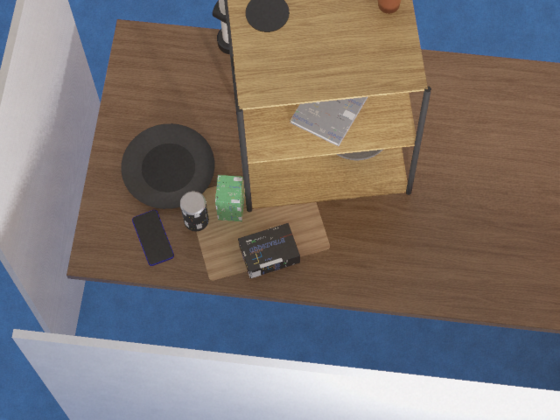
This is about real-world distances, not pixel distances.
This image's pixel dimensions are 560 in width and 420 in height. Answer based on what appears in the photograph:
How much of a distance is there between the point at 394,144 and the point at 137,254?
73.8 centimetres

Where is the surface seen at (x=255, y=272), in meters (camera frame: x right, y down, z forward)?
(-0.062, 0.160, 3.327)

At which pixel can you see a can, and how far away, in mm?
(194, 211), 3298 mm

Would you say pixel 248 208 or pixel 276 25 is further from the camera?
pixel 248 208

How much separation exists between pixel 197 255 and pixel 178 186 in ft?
0.67

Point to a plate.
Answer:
(167, 164)

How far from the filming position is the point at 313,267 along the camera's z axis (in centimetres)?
336.5

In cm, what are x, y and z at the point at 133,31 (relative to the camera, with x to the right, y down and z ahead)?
(-41.2, -50.2, 364.6)

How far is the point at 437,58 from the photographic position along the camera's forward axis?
359.6 cm

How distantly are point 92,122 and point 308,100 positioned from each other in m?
1.37

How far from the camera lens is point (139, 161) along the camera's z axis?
3482 mm

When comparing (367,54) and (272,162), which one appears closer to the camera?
(367,54)

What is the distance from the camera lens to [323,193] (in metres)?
3.44

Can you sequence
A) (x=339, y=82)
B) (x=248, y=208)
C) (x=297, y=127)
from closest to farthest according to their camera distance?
(x=339, y=82), (x=297, y=127), (x=248, y=208)

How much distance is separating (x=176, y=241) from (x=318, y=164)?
1.421 feet

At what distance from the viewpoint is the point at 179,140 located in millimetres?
3502

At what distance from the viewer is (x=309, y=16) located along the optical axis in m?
2.98

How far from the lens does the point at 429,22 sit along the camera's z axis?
4614 millimetres

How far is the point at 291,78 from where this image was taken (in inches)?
115.04
